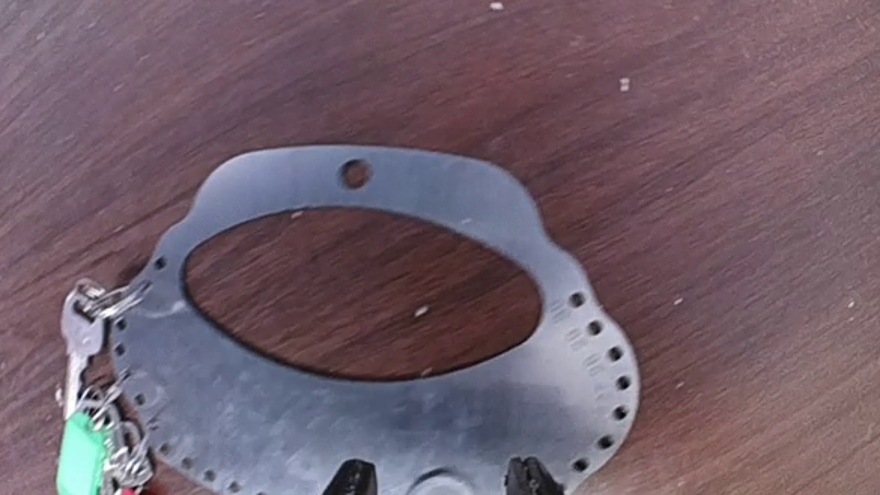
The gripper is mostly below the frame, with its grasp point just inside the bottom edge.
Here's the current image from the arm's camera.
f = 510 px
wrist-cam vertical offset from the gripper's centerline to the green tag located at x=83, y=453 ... 6 centimeters down
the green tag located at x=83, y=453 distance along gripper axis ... 3 centimeters
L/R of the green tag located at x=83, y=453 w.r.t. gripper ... left
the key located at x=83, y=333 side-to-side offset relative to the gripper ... 13 centimeters to the left
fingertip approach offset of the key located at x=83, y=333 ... 6 centimeters
